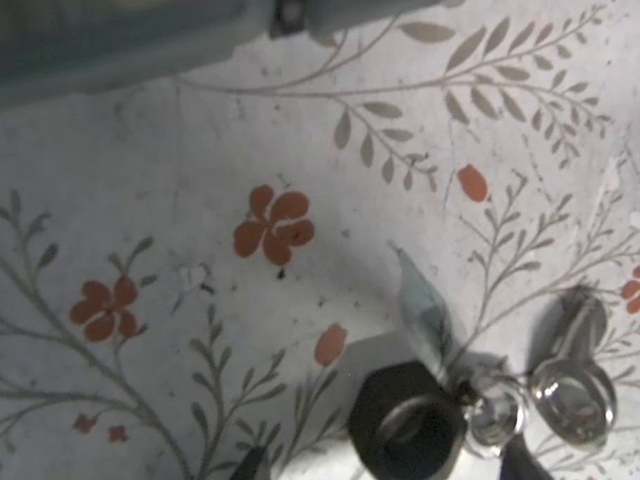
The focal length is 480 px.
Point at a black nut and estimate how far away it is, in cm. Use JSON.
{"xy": [408, 425], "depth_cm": 10.5}
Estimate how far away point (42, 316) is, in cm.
9.2
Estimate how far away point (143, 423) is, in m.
0.100
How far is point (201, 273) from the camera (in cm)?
10.0
